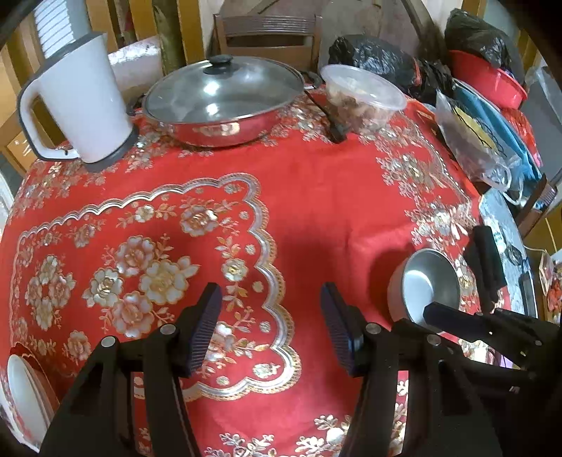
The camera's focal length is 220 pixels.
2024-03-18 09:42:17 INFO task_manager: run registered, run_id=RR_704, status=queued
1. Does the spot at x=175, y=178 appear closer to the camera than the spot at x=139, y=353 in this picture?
Nope.
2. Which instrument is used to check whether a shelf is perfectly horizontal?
A spirit level.
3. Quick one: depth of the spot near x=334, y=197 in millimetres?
Approx. 289 mm.
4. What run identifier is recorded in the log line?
The recorded run identifier is RR_704.
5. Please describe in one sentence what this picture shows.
The picture shows black gripper fingers above a table with a red floral tablecloth, on which stand a white kettle, a lidded pan, a white mug and various bags and containers.
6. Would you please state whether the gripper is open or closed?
The gripper is open.
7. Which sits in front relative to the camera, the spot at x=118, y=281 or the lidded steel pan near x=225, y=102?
The spot at x=118, y=281.
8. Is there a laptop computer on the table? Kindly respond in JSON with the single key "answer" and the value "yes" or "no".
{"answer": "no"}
